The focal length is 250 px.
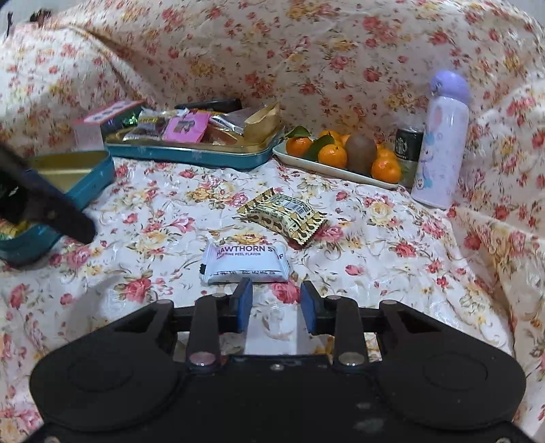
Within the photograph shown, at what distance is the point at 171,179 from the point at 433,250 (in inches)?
12.24

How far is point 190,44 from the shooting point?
0.375 meters

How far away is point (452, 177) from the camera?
0.277m

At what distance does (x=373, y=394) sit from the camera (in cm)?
4.3

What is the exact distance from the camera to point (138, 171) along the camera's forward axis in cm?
30.9

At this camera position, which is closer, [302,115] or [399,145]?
[399,145]

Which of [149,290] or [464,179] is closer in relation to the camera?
[149,290]

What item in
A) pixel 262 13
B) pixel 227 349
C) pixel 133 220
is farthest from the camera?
pixel 262 13

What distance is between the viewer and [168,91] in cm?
48.4

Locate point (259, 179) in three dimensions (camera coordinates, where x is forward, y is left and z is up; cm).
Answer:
(31.6, 2.5, 5.6)

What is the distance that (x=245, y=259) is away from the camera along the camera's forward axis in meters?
0.180

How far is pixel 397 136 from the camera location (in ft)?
1.177

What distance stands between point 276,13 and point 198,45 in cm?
16.1

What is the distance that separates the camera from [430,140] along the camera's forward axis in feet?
0.926

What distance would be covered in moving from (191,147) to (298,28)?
26.0cm

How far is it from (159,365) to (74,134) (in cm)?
54.4

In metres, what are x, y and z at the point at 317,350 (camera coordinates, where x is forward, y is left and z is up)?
(0.137, -0.023, -0.076)

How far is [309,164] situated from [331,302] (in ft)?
0.870

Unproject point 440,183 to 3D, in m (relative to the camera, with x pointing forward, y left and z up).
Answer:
(0.283, -0.212, 0.053)

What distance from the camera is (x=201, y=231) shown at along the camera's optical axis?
0.729 ft

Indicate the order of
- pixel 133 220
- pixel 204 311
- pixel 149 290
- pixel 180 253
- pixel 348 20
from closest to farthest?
pixel 204 311, pixel 149 290, pixel 180 253, pixel 133 220, pixel 348 20

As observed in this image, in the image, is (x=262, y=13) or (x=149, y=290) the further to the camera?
(x=262, y=13)

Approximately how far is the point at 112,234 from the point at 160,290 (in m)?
0.094
